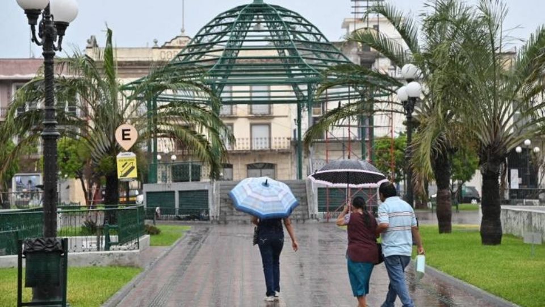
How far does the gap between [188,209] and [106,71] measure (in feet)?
60.2

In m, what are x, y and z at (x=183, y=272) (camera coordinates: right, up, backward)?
(-1.73, -2.29, -20.44)

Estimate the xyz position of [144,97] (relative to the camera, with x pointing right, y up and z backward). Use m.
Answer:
(-3.51, 1.53, -28.97)

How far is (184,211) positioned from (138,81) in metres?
13.7

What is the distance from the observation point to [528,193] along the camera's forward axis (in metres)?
59.2

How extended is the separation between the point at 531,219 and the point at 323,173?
5.65 meters

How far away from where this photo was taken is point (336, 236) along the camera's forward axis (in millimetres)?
32188

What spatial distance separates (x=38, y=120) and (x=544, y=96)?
1263 cm

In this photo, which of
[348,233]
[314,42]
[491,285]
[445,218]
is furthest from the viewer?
[314,42]

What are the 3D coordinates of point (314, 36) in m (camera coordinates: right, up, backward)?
(1.80, 4.99, -45.06)

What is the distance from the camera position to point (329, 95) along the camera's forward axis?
47812 millimetres

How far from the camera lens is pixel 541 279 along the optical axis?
16.9m

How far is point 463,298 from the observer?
15914mm

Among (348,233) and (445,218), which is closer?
(348,233)

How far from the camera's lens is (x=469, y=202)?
73.6m

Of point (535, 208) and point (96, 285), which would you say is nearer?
point (96, 285)

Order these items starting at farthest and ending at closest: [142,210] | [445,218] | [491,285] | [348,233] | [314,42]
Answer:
[314,42] → [445,218] → [142,210] → [491,285] → [348,233]

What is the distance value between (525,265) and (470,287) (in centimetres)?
327

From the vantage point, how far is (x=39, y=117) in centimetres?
2717

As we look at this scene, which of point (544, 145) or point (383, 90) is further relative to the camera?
point (383, 90)

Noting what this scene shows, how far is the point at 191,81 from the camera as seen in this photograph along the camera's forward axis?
93.2 ft

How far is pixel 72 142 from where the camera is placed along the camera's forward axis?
60125 mm

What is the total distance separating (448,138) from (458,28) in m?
4.49
